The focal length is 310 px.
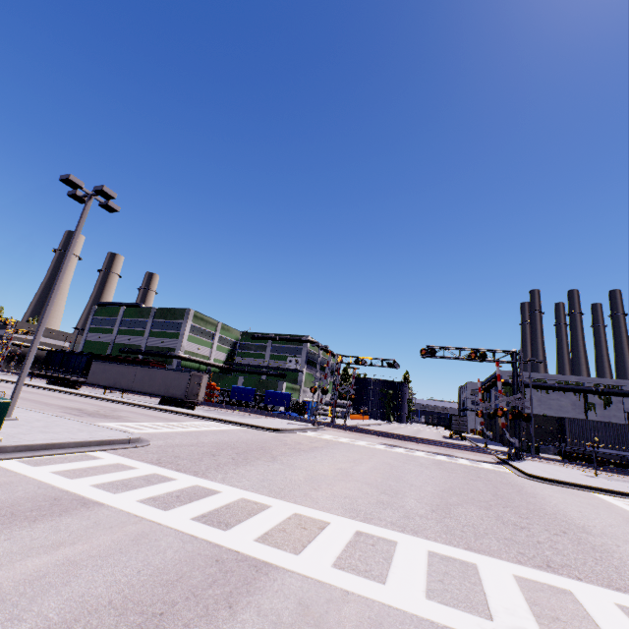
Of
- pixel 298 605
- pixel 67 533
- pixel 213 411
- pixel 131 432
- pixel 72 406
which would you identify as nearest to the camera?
pixel 298 605

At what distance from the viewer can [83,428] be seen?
1205cm

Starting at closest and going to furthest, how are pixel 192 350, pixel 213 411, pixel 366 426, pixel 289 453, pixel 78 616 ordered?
pixel 78 616 < pixel 289 453 < pixel 213 411 < pixel 366 426 < pixel 192 350

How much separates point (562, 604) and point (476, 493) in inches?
301

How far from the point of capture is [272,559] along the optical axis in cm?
488

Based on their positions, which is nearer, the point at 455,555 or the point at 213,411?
the point at 455,555

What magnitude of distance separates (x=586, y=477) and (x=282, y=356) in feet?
164

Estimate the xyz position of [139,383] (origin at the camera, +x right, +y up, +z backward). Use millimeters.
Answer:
(-18634, -7360, -33406)

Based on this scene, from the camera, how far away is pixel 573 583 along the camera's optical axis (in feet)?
18.1

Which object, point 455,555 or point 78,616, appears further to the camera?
point 455,555

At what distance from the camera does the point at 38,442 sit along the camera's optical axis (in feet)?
29.2

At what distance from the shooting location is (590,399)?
4300 cm

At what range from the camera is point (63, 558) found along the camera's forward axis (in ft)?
13.6

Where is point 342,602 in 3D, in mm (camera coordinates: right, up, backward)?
(360, -3708, -4043)

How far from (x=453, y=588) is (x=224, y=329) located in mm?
62415

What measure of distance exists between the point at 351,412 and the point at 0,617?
72.5m

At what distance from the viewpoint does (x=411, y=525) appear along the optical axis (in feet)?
24.0

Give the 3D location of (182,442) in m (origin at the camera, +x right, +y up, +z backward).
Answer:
(-5.72, -5.55, -13.62)

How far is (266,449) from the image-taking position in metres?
14.9

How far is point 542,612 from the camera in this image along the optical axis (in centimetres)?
446

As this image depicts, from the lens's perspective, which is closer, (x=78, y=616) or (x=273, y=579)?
(x=78, y=616)

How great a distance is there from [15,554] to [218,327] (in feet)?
195

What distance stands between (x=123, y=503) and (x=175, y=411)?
2173cm
